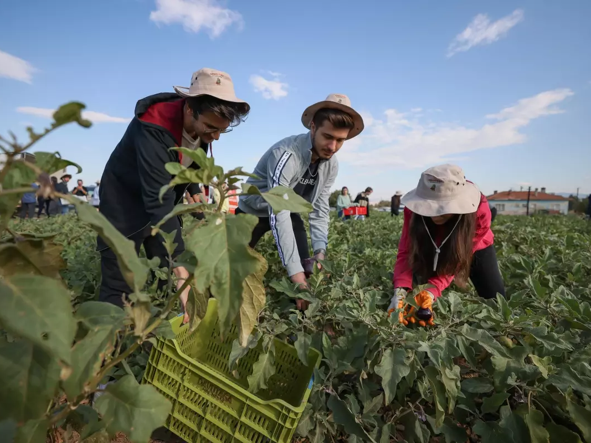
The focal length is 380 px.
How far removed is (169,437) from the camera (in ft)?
5.77

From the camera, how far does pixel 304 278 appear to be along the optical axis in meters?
2.24

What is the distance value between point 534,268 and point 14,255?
329 cm

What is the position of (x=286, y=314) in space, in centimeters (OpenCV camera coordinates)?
(-6, 56, 227)

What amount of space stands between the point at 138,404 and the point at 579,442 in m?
1.49

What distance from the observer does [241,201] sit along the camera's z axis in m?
2.89

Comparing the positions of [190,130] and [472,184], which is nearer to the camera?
[190,130]

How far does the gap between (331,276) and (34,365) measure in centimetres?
215

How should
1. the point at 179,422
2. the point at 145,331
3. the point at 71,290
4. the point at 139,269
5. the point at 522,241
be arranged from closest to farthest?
the point at 139,269
the point at 145,331
the point at 179,422
the point at 71,290
the point at 522,241

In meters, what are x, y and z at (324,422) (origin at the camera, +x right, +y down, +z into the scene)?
(0.12, 0.84, 1.57)

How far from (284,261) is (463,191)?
1117 mm

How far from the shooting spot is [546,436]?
1.35 meters

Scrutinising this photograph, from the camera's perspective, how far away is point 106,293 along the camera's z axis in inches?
81.4

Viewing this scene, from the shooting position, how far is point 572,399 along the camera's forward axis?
1422 mm

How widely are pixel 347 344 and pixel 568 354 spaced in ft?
3.15

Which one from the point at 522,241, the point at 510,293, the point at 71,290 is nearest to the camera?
the point at 71,290

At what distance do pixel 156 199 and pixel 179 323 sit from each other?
65 cm

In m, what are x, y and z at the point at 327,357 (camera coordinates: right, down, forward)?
(0.14, 0.60, 1.67)

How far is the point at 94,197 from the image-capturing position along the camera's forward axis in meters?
10.6

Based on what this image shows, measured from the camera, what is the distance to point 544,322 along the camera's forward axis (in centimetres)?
171

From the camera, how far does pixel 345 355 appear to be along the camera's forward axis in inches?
66.6

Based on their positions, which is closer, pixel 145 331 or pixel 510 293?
pixel 145 331

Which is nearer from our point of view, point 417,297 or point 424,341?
point 424,341
